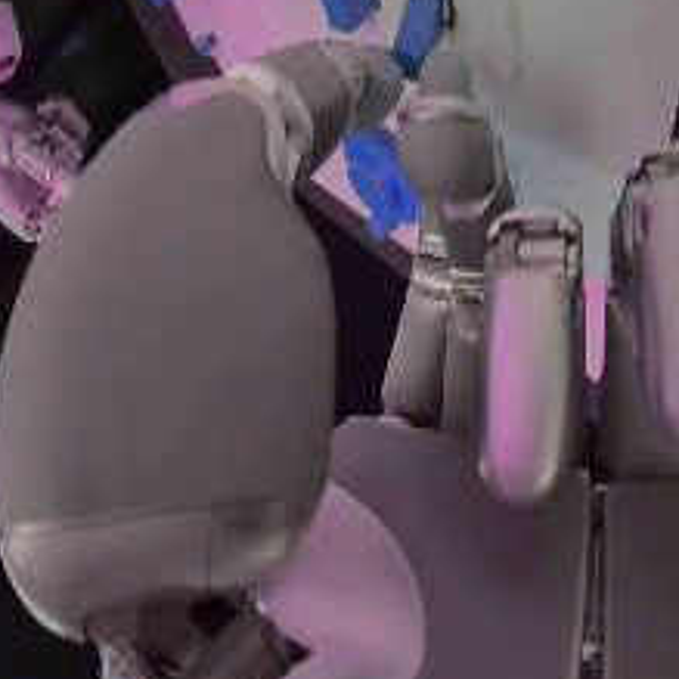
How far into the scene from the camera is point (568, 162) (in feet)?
0.434

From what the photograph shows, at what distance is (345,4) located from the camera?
12.6cm

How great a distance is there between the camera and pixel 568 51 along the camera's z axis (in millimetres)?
99

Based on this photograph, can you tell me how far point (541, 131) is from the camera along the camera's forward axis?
0.132m

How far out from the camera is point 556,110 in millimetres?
119

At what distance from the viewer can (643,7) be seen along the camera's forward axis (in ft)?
0.240

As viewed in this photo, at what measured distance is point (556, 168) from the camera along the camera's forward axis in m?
0.140

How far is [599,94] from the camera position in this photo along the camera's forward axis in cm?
10.2

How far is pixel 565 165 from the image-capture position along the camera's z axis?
13.4 cm
